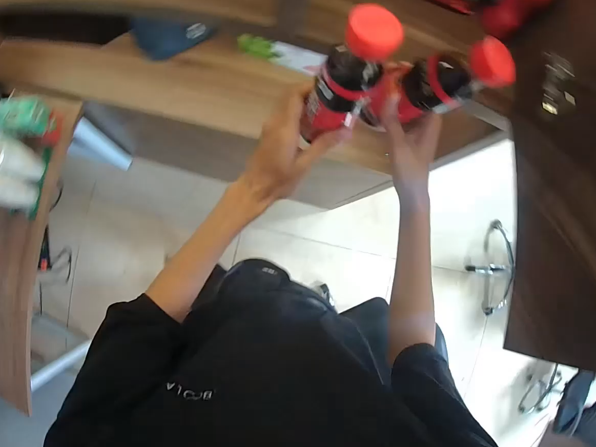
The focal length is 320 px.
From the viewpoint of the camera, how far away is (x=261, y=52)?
71.6cm

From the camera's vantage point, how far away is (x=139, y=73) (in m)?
0.690

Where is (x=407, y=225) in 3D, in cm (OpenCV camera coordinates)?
(13.2, 0.4, 36.2)

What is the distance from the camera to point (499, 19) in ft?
1.157

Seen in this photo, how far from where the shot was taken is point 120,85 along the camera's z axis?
0.678m

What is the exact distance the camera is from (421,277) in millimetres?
372

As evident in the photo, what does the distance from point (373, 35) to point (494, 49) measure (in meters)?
0.097

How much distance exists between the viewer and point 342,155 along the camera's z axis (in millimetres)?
774

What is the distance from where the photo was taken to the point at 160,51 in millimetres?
688

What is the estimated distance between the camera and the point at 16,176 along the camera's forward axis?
0.549m

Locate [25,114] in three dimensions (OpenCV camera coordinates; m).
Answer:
(-0.649, -0.234, 0.498)

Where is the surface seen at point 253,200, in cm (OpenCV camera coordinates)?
(-4.8, -2.4, 33.2)

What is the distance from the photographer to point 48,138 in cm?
58.8
